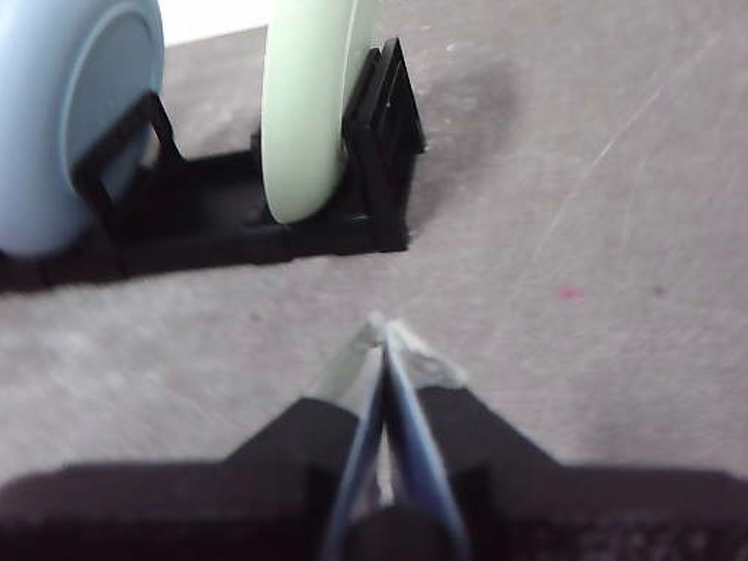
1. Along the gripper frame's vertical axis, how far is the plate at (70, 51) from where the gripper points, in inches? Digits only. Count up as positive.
1.1
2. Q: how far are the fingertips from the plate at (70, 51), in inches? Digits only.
10.9
